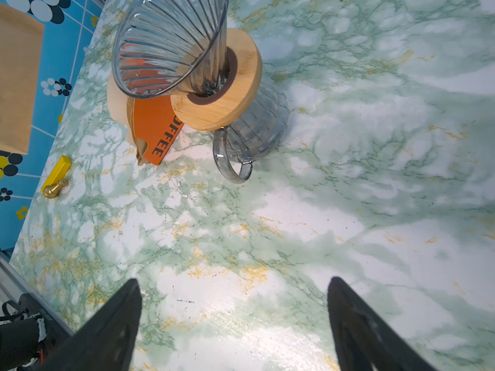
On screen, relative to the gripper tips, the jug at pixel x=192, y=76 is higher.
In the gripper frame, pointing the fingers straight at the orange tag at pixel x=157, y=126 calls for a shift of 0.106 m to the left and 0.026 m down.
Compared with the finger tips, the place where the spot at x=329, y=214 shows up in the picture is higher.
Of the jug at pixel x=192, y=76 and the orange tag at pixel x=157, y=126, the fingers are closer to the jug.
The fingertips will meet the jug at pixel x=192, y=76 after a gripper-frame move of 0.025 m to the left, 0.064 m up and 0.098 m forward.
